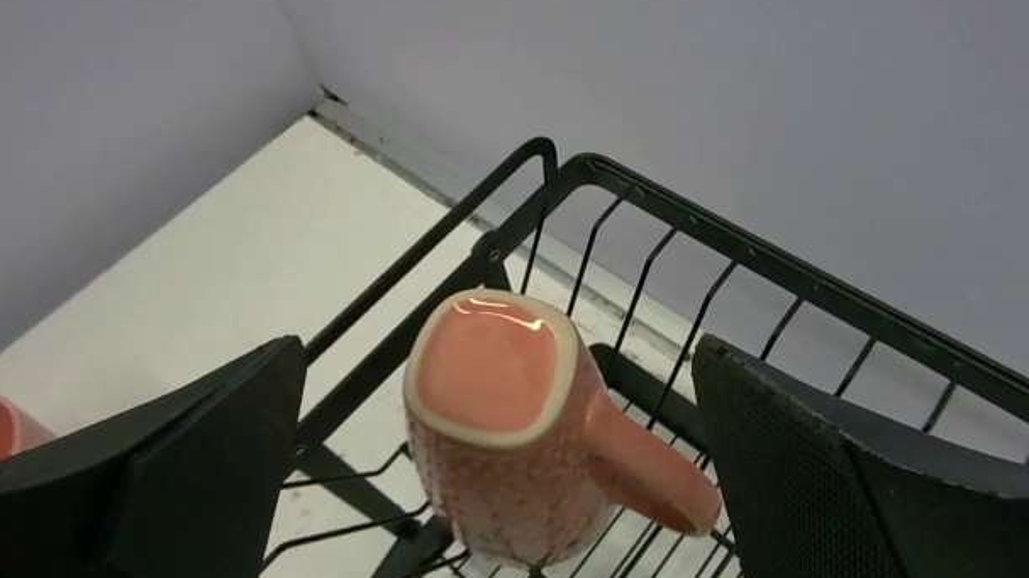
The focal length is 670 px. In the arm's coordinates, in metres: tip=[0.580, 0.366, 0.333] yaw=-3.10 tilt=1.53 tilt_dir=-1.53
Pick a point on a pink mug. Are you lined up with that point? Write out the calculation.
Pink mug: pixel (512, 431)
Spot straight below the gripper: (506, 377)
Gap right in the picture ≈ 0.001 m
Gap up in the picture ≈ -0.013 m
Picture right, in the arm's axes = (cos(yaw), sin(yaw)) = (cos(-3.10), sin(-3.10)) = (-0.999, -0.042)
Picture up, in the arm's axes = (-sin(yaw), cos(yaw)) = (0.042, -0.999)
Move = gap right × picture right + gap up × picture up = 0.001 × (-0.999, -0.042) + (-0.013) × (0.042, -0.999) = (-0.002, 0.013) m
Goal = tip + move = (0.580, 0.366) + (-0.002, 0.013) = (0.578, 0.379) m
Distance to move = √((-0.002)² + 0.013²) = 0.013 m
Lined up (within 0.02 m)? 0.013 < 0.02, so yes
